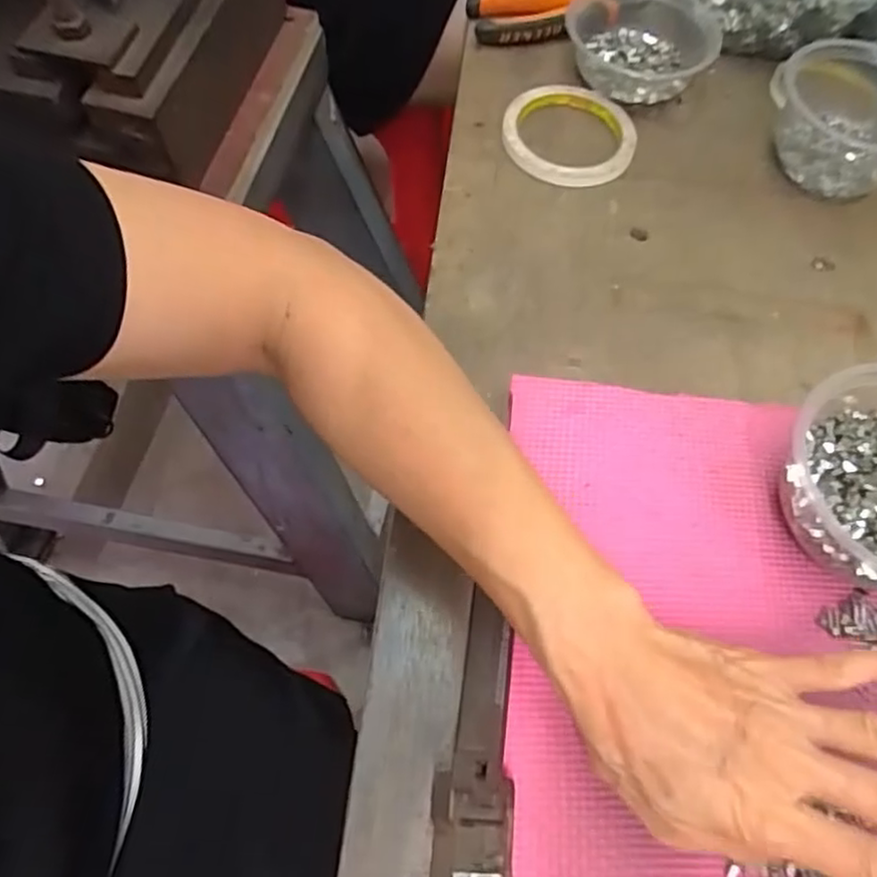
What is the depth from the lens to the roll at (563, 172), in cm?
51.7
